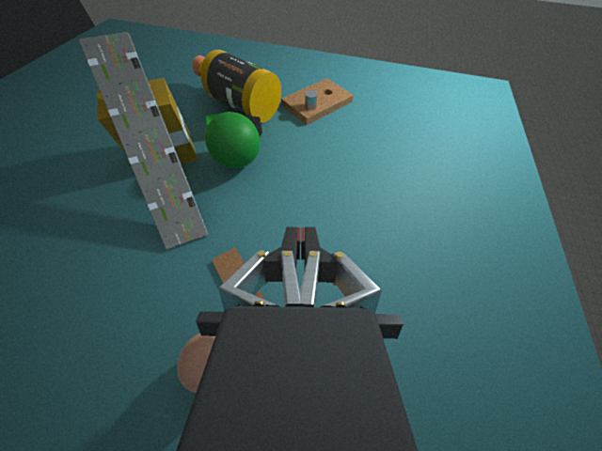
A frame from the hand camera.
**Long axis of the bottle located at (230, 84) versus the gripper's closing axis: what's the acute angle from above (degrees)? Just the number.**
37

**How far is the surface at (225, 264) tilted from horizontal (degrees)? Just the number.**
0

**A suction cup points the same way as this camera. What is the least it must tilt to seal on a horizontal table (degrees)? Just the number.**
30

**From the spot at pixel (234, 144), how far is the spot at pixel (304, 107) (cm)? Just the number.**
16.2

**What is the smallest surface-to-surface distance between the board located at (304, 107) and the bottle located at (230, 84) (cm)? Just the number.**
1.2

